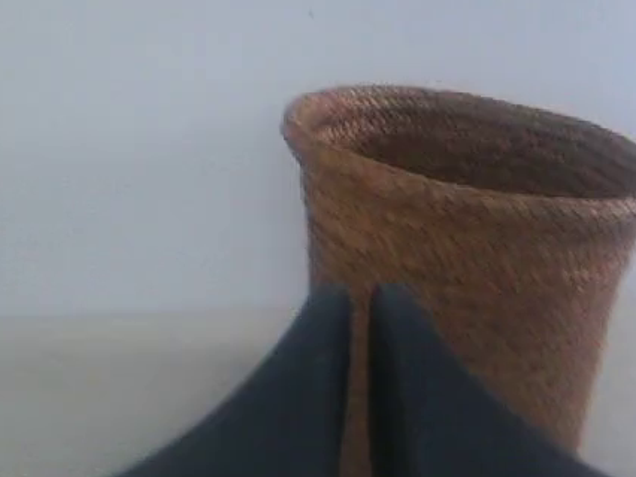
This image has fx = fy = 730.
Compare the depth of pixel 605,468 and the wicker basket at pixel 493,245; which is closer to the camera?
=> the wicker basket at pixel 493,245
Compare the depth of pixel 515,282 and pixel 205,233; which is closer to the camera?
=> pixel 515,282
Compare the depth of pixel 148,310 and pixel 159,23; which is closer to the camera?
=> pixel 159,23
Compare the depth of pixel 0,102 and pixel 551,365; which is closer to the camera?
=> pixel 551,365
